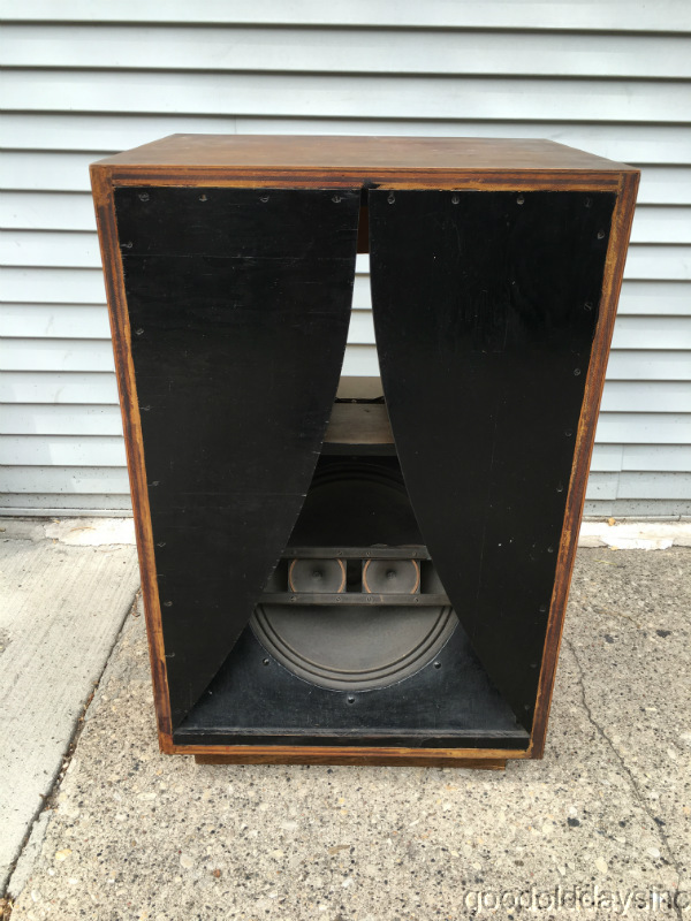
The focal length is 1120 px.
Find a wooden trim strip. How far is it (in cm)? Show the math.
Position in the image: (133, 443)
Edges: (100, 167), (169, 747)
Size in pixels = sqrt((169 - 100)^2 + (747 - 167)^2) = 584 px
True size: about 75.6 cm
Depth = focal length * true size / size in pixels = 1120 * 75.6 / 584 = 145.0 cm
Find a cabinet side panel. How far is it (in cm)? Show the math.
Position in the image: (230, 389)
Edges: (175, 721), (249, 191)
Size in pixels = sqrt((249 - 175)^2 + (721 - 191)^2) = 535 px
True size: about 68.2 cm
Depth = focal length * true size / size in pixels = 1120 * 68.2 / 535 = 142.8 cm
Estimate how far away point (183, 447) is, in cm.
147.0
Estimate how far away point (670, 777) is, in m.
1.72
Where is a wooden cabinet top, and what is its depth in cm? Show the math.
Position in the image: (356, 158)
Edges: (98, 162), (632, 167)
Size in pixels = sqrt((632 - 98)^2 + (167 - 162)^2) = 534 px
True size: about 70.3 cm
Depth = focal length * true size / size in pixels = 1120 * 70.3 / 534 = 147.4 cm
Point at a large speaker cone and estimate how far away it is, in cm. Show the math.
Position in the image: (344, 624)
Edges: (351, 689), (361, 463)
Size in pixels = sqrt((361 - 351)^2 + (689 - 463)^2) = 226 px
True size: about 34.1 cm
Depth = focal length * true size / size in pixels = 1120 * 34.1 / 226 = 169.0 cm
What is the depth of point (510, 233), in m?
1.37
